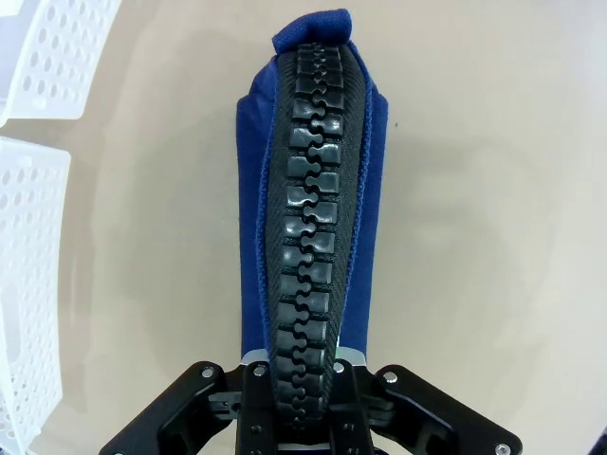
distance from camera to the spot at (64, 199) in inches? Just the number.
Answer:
7.1
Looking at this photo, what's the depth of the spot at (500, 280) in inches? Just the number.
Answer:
7.4
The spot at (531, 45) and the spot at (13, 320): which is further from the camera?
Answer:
spot at (531, 45)
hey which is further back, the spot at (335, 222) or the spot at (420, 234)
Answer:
spot at (420, 234)
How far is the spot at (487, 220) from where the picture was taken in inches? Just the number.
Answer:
7.2
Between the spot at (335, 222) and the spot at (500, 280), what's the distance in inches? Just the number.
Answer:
6.4
